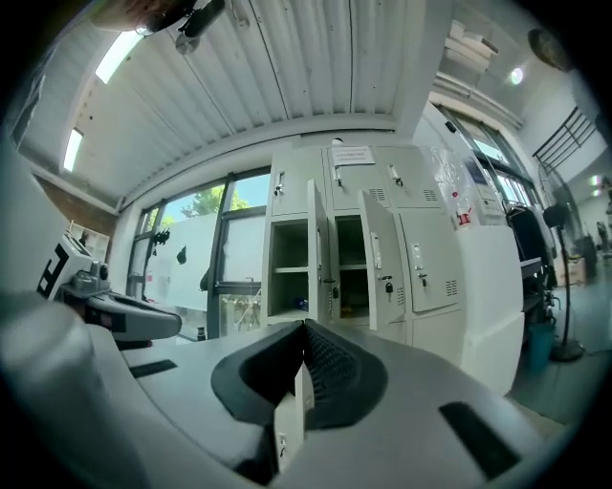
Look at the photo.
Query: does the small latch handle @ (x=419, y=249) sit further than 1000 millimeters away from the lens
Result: Nope
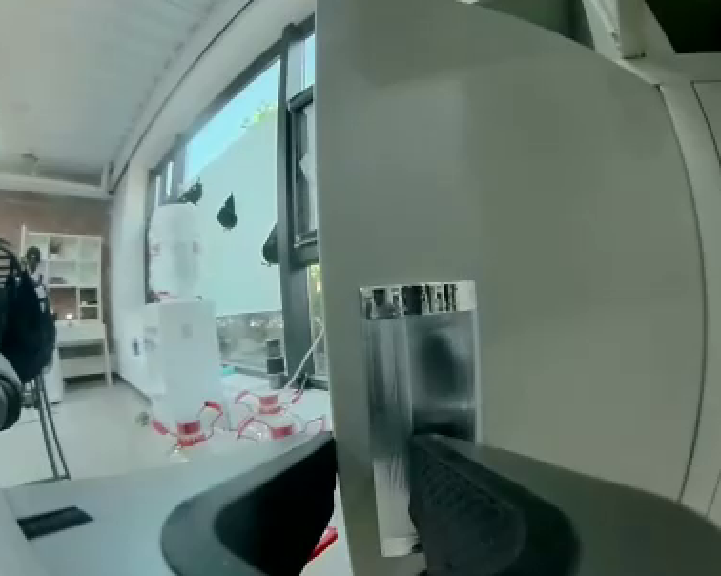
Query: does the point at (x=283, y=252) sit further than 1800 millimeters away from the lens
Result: Nope
